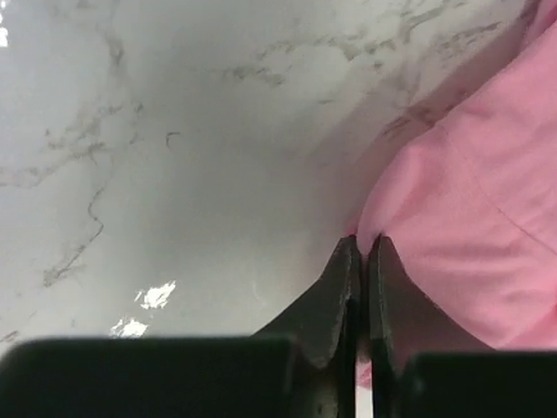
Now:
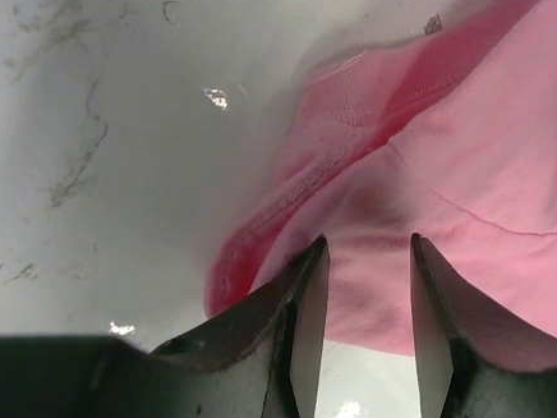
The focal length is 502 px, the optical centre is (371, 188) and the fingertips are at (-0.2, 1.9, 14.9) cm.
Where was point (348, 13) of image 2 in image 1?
[328, 149]
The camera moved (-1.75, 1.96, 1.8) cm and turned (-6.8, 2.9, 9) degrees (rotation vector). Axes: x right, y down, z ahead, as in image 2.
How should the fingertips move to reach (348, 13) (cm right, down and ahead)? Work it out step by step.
Match in image 1: (328, 149)
Lens distortion: small
Corrected for the turn = (328, 149) rotated by (6.8, -2.9, -9) degrees = (291, 97)
Parallax in y = 97 - 13 = 84 px
Pixels from centre = 97 - 188 = -91 px
Depth = (focal length · move down - pixels from centre · move ahead) / parallax = (502 · 1.96 - (-91) · 1.8) / 84 = (983.92 - (-163.8)) / 84 = 1147.72 / 84 = 13.7 cm
Right of the camera = (x - centre x) · depth / focal length = (348 - 371) · 13.7 / 502 = -0.6 cm
Down from the camera = (y - centre y) · depth / focal length = (13 - 188) · 13.7 / 502 = -4.8 cm
Offset = (right, down, depth) - fingertips = (-0.6, -4.8, 13.7) - (-0.2, 1.9, 14.9) = (-0.4, -6.7, -1.2) cm
Would closing now pinch that exact spot? no
